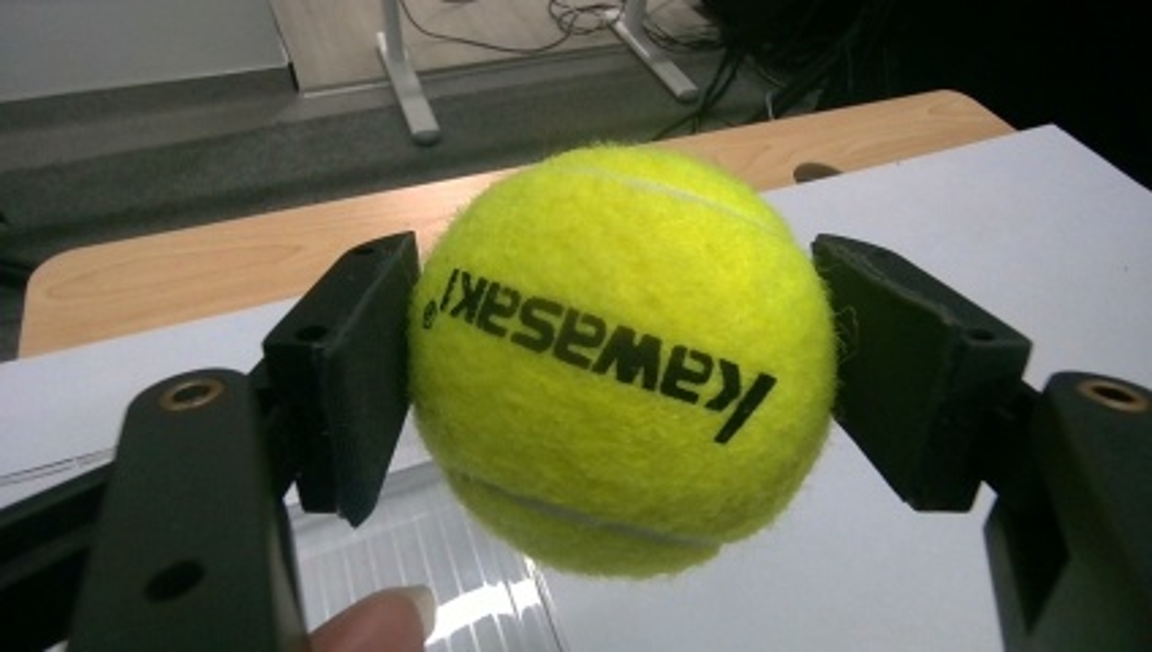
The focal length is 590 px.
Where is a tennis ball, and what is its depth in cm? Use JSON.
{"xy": [620, 362], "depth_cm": 8.0}
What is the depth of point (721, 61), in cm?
192.1
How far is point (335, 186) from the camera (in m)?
1.373
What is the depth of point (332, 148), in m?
1.453
